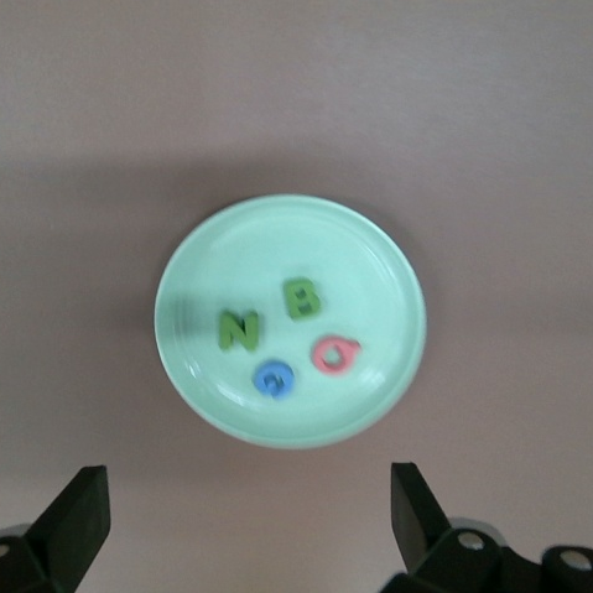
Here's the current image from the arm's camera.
**Question:** lateral delta fingertips to the plate at (378, 370)
(in millimeters) Number only. Positive means left.
**Answer:** -89

**Question:** Forward distance along the gripper's pointing direction, fingertips to the plate at (378, 370)? (in millimeters) Number only.
**Answer:** 212

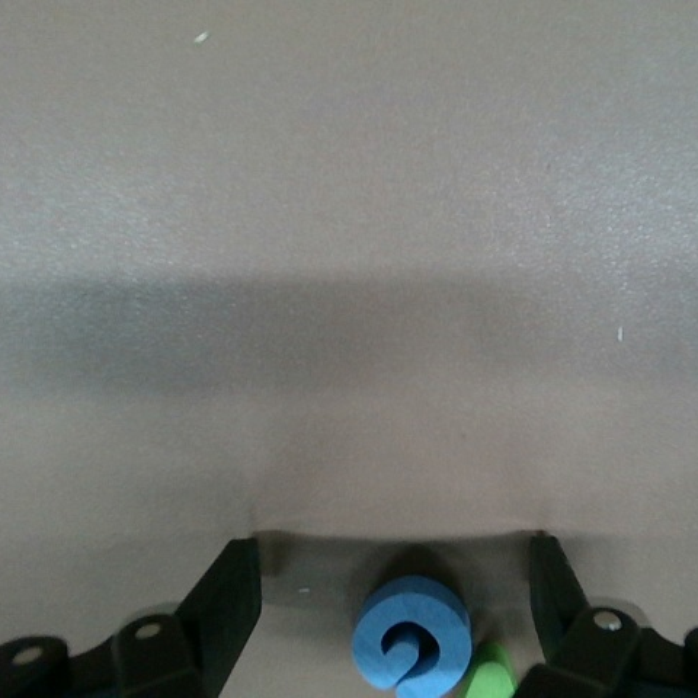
**Question:** lateral delta fingertips to the green letter at (489, 676)
(in millimeters) Number only. Use signs: + is left.
**Answer:** -26

